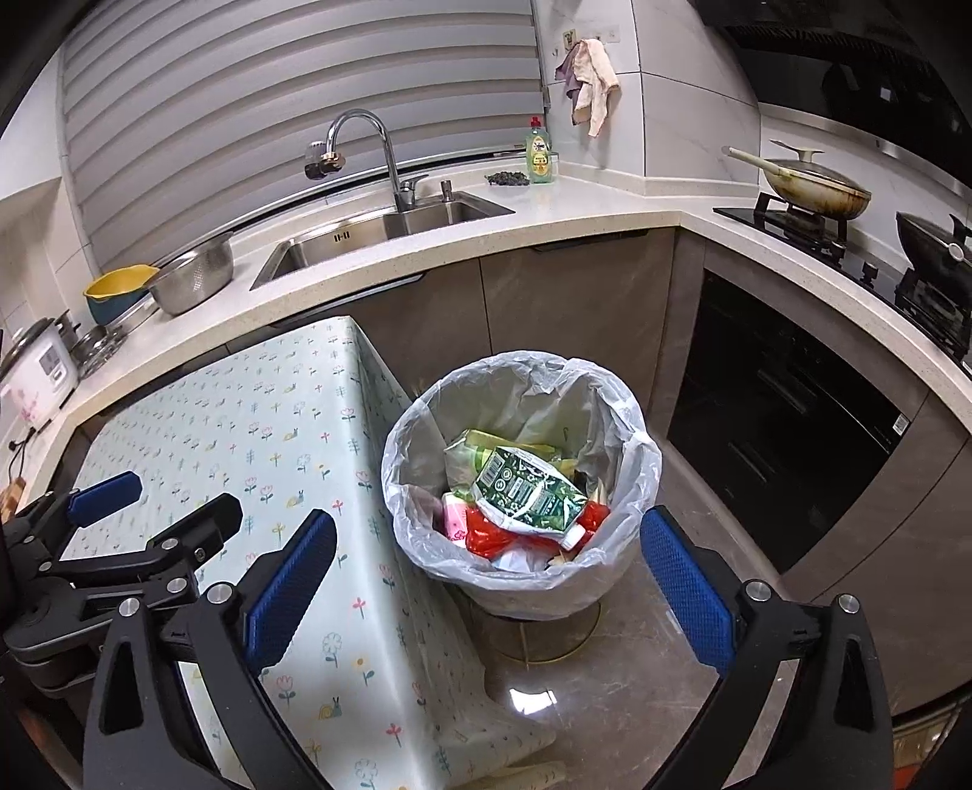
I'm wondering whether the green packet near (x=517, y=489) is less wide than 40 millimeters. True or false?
false

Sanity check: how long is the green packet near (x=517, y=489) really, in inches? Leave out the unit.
4.7

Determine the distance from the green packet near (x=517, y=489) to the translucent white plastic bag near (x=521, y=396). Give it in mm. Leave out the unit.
117

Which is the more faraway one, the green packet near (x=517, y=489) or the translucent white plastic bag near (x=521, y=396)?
translucent white plastic bag

